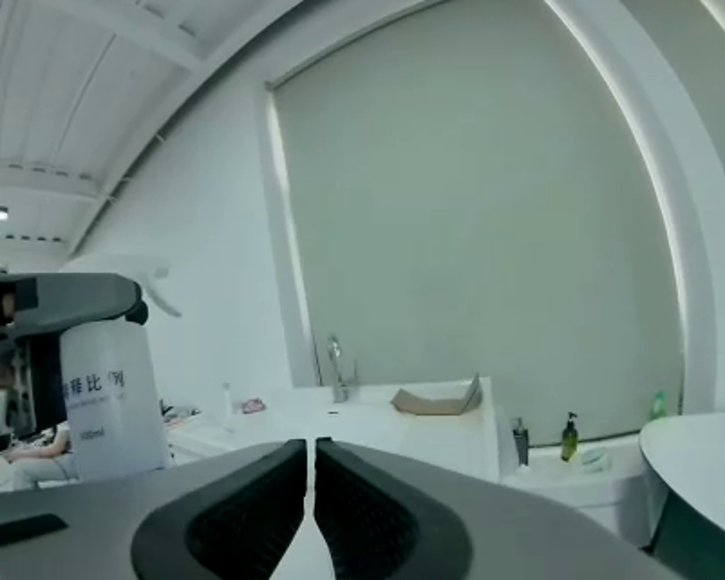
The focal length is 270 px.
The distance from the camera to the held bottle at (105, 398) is 10.9 centimeters.
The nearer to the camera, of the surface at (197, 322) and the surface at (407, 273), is the surface at (407, 273).
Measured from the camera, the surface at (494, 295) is 101.7 centimeters away.
